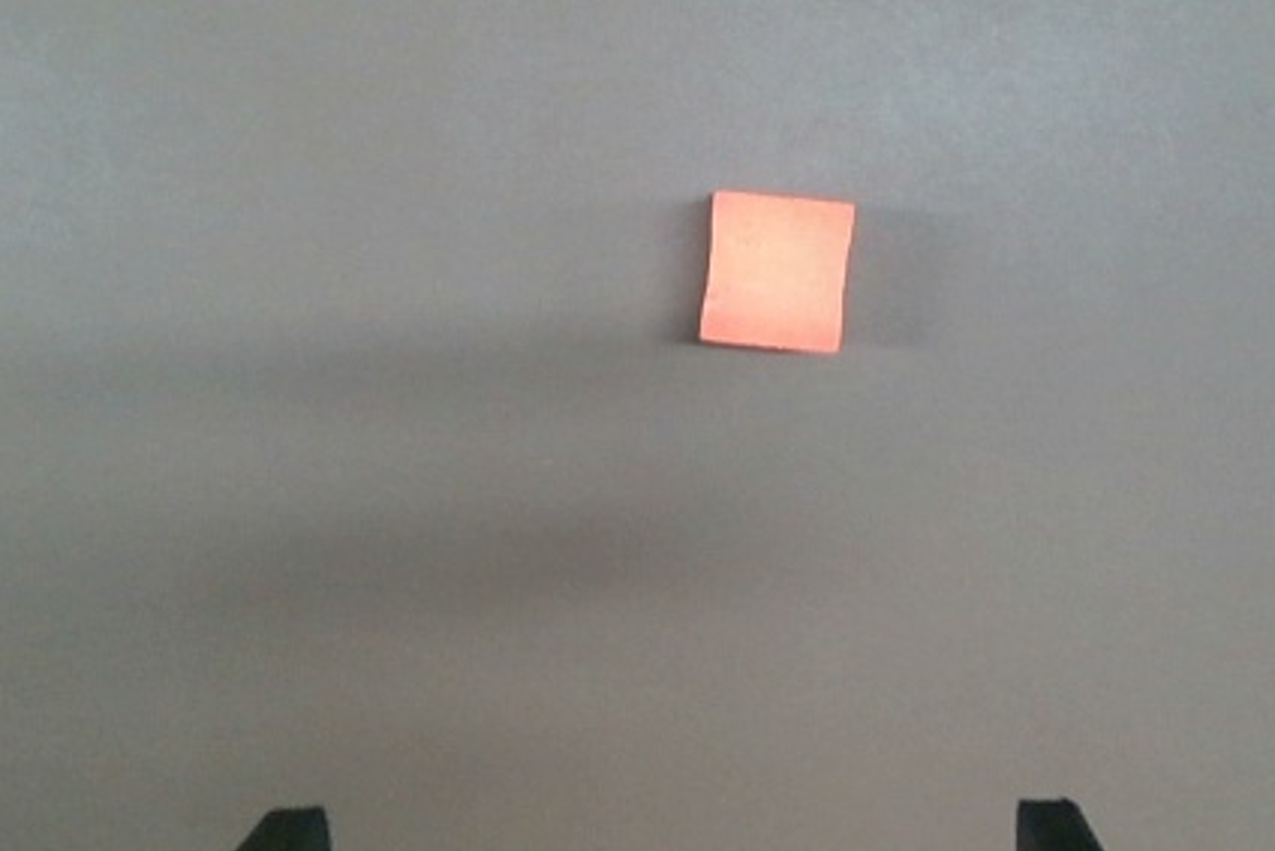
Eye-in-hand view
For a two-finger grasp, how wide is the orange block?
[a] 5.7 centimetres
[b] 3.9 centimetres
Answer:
a
